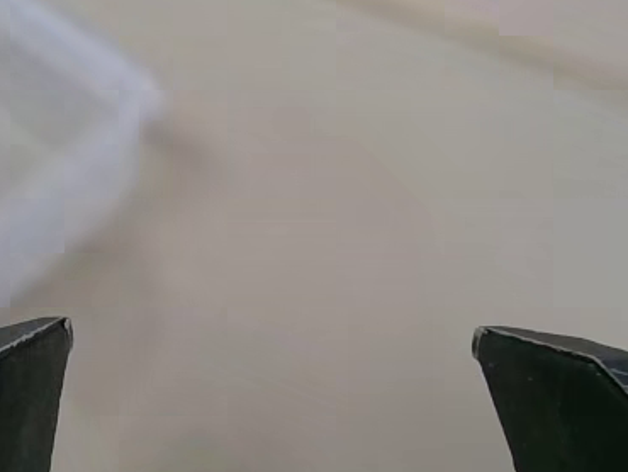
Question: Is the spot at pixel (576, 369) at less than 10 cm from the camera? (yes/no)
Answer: yes

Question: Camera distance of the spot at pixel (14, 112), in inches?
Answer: The spot at pixel (14, 112) sits about 9.1 in away.

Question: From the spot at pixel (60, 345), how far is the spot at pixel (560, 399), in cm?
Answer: My estimate is 6.8 cm.

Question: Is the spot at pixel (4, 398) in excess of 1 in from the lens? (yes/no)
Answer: yes

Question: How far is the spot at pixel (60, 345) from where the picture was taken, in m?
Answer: It's 0.094 m away.

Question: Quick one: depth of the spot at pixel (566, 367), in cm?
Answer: Estimated at 8.3 cm.

